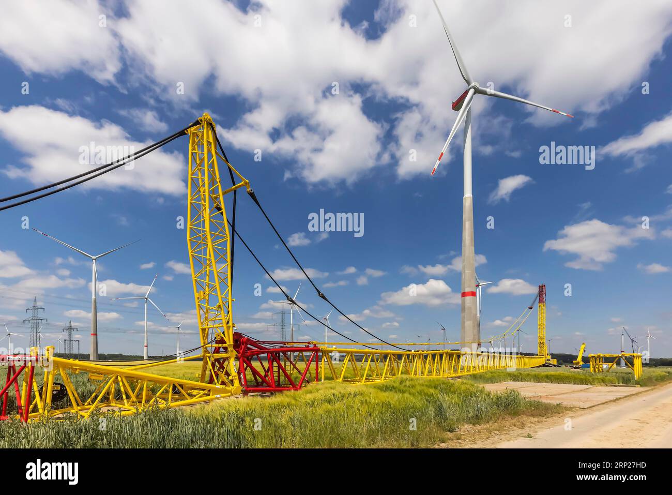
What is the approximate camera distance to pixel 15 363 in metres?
14.6

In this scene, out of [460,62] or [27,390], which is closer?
[27,390]

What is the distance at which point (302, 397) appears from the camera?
727 inches

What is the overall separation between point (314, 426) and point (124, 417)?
6673 millimetres

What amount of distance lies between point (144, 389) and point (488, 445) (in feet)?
49.9

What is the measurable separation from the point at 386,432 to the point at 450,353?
86.0 ft

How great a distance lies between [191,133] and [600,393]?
39037mm

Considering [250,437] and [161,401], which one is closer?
[250,437]

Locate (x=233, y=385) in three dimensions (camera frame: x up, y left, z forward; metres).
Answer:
(-8.99, 6.65, 23.77)

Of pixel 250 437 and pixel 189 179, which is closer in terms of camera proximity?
pixel 250 437

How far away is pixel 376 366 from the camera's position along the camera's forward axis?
28.9 meters

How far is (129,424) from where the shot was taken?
11773 mm

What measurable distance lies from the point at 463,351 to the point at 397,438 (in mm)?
29081

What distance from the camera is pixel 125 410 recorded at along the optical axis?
53.3ft

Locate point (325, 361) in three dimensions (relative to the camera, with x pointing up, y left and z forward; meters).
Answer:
(-8.99, 0.83, 28.72)

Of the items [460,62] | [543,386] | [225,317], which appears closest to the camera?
[225,317]

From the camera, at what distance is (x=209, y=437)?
1184 cm

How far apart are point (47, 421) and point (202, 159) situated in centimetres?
1872

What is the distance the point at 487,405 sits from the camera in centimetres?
1880

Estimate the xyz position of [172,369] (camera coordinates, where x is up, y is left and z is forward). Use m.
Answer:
(-13.79, 18.49, 41.25)

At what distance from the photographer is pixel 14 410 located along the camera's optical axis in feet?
63.2

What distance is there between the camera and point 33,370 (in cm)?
1417

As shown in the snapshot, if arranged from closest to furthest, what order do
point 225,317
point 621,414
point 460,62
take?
1. point 621,414
2. point 225,317
3. point 460,62
